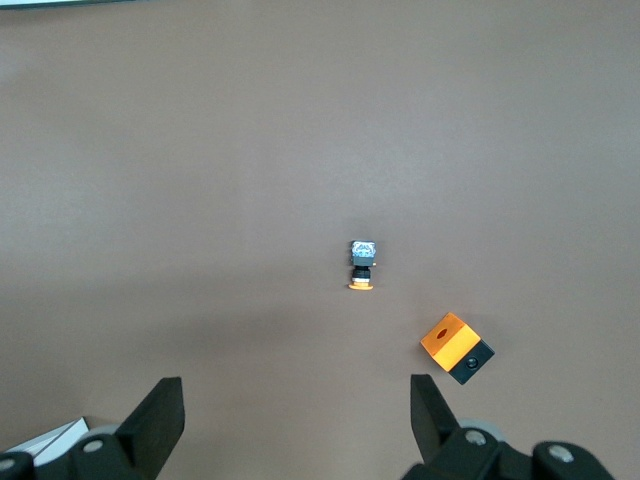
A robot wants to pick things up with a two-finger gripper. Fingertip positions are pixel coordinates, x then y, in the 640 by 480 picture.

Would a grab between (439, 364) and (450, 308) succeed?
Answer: No

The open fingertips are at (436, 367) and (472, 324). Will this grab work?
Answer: Yes

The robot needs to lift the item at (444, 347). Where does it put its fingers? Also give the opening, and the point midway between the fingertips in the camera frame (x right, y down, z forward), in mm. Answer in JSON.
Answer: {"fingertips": [[442, 372], [469, 321]], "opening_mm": 90, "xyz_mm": [209, 166, 604]}

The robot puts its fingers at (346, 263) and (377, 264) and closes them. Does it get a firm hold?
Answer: Yes

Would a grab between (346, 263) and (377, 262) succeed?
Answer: Yes

